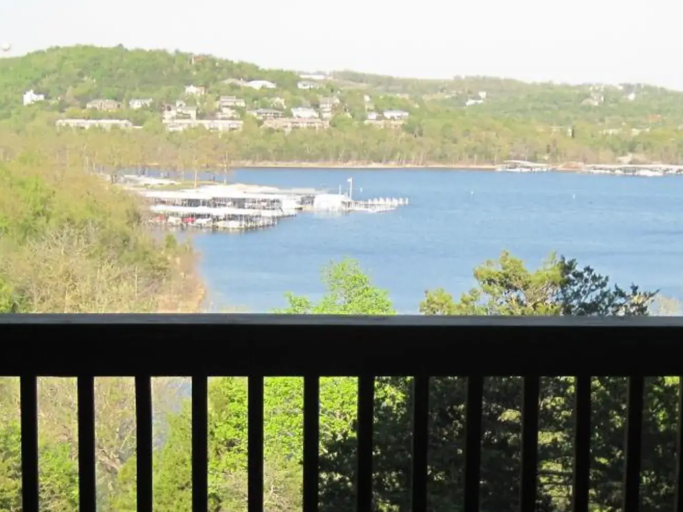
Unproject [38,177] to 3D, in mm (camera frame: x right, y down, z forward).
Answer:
(-2112, -547, 9094)

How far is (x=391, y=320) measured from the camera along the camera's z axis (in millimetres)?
2369

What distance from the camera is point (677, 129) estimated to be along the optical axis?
823 cm

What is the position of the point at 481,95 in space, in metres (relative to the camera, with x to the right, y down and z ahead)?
(1.03, -1.17, 9.36)

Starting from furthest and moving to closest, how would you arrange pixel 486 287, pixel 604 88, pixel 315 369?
pixel 604 88, pixel 486 287, pixel 315 369

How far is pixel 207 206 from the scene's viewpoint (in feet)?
27.3

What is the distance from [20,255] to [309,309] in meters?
3.46

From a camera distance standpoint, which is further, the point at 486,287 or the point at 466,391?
the point at 486,287

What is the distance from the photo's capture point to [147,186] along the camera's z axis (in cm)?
855

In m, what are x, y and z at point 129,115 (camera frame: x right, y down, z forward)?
(-1.37, -0.91, 8.43)

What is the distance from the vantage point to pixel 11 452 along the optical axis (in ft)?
22.1

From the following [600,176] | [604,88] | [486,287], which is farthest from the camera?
[604,88]

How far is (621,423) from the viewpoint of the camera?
419 cm

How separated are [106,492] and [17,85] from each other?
4.28 m

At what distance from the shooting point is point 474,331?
235cm

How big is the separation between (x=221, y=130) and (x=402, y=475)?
4381mm

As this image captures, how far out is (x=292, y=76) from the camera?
375 inches

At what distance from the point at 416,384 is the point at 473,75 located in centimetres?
955

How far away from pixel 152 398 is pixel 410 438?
594mm

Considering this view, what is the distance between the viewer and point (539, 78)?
1191cm

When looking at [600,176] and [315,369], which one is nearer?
[315,369]

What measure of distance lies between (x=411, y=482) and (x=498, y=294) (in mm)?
3775

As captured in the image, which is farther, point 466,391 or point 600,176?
point 600,176
